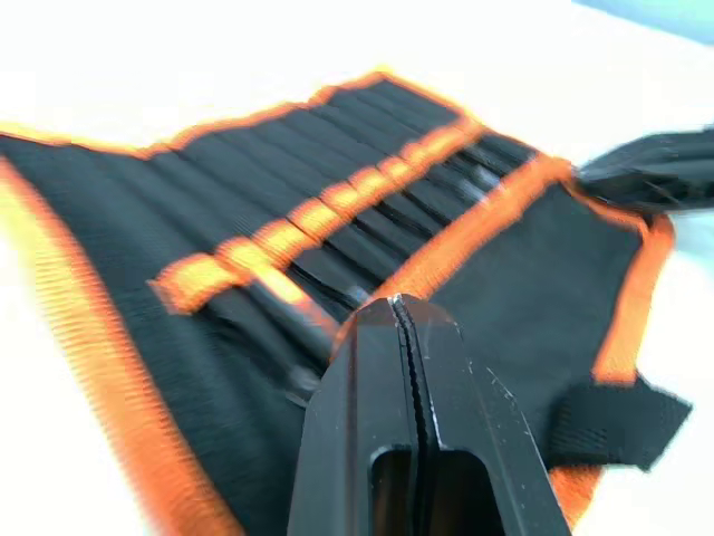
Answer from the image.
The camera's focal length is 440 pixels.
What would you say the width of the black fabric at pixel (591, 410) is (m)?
about 0.032 m
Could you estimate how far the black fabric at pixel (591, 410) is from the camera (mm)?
about 119 mm
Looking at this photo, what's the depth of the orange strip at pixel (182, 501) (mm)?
about 86 mm
